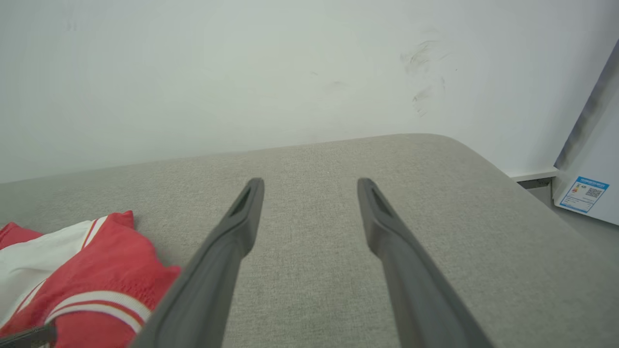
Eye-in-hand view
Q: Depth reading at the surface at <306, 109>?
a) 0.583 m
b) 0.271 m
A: a
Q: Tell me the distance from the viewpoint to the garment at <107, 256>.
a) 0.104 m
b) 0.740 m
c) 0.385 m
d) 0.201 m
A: d
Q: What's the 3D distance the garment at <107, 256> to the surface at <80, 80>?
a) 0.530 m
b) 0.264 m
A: a
